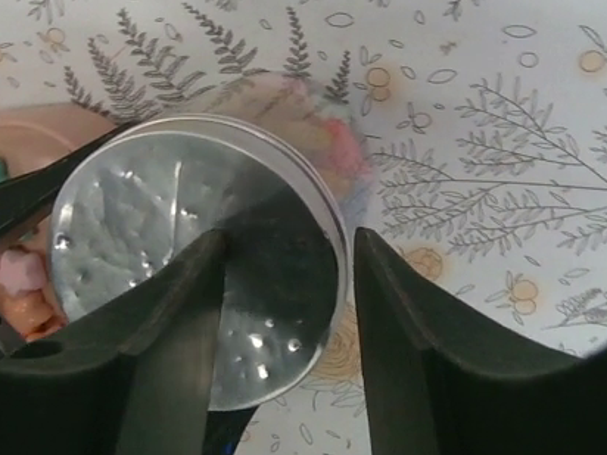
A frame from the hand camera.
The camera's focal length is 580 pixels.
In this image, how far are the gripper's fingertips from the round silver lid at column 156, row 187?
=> Something like 37 millimeters.
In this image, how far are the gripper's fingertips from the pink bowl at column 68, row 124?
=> Something like 123 millimeters.
